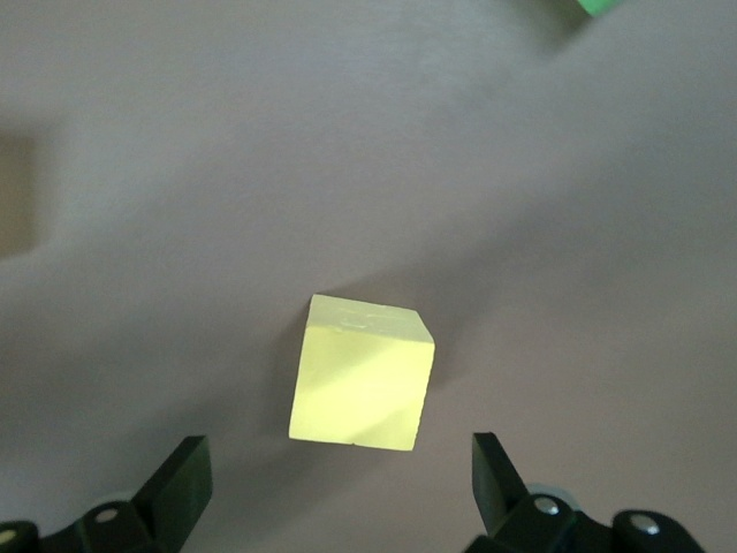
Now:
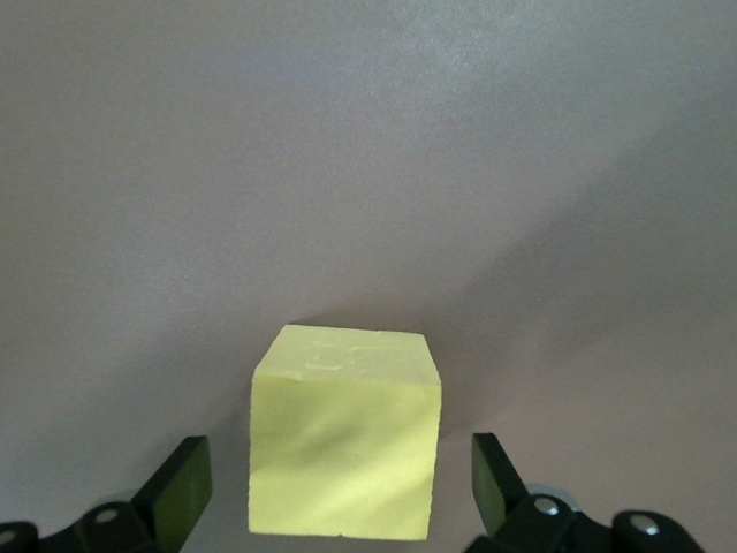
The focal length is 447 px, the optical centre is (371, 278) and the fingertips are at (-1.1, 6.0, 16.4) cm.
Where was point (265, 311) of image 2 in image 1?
[297, 285]
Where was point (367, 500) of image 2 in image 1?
[374, 420]
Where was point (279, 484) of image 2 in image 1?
[313, 404]
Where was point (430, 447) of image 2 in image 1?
[422, 386]
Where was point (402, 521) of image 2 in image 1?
[397, 436]
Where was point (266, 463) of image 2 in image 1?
[307, 389]
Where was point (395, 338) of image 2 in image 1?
[397, 311]
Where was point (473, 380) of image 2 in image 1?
[455, 345]
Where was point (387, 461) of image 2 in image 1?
[391, 394]
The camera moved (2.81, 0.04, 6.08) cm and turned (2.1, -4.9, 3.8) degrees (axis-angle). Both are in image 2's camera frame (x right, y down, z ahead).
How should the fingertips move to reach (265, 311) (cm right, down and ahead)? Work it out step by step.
Match in image 1: (297, 285)
Lens distortion: small
Corrected for the turn = (297, 285) rotated by (-2.1, 4.9, -3.8) degrees = (337, 305)
Shift in x = 337 - 265 = 72 px
Pixels from centre = 337 - 371 = -34 px
Depth = (focal length * move right - pixels from centre * move ahead) / shift = (447 * 2.81 - (-34) * 6.08) / 72 = (1256.07 - (-206.72)) / 72 = 1462.79 / 72 = 20.3 cm
Right of the camera = (x - centre x) * depth / focal length = (265 - 371) * 20.3 / 447 = -4.8 cm
Down from the camera = (y - centre y) * depth / focal length = (311 - 278) * 20.3 / 447 = 1.5 cm
Offset = (right, down, depth) - fingertips = (-4.8, 1.5, 20.3) - (-1.1, 6.0, 16.4) = (-3.7, -4.5, 3.9) cm
Between the fingers? no
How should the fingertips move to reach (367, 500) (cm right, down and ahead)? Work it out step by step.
Match in image 1: (374, 420)
Lens distortion: small
Corrected for the turn = (374, 420) rotated by (-2.1, 4.9, -3.8) degrees = (423, 437)
Shift in y = 437 - 500 = -63 px
Pixels from centre = 437 - 278 = 159 px
Depth = (focal length * move down - pixels from centre * move ahead) / shift = (447 * 0.04 - 159 * 6.08) / (-63) = (17.88 - 966.72) / (-63) = -948.84 / (-63) = 15.1 cm
Right of the camera = (x - centre x) * depth / focal length = (367 - 371) * 15.1 / 447 = -0.1 cm
Down from the camera = (y - centre y) * depth / focal length = (500 - 278) * 15.1 / 447 = 7.5 cm
Offset = (right, down, depth) - fingertips = (-0.1, 7.5, 15.1) - (-1.1, 6.0, 16.4) = (1.0, 1.5, -1.3) cm
Between the fingers? maybe
